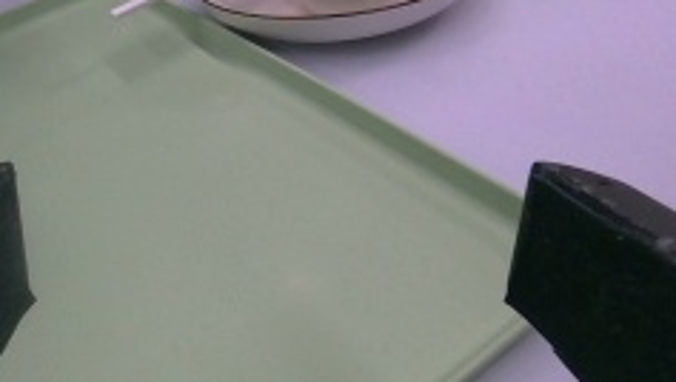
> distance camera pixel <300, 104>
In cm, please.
30.9 cm
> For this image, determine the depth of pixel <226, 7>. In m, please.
0.341 m
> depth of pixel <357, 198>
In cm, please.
25.7 cm
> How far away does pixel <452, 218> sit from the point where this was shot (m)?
0.247 m
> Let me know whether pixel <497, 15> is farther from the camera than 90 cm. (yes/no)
No
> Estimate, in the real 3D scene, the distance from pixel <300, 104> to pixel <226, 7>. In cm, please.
8.0 cm
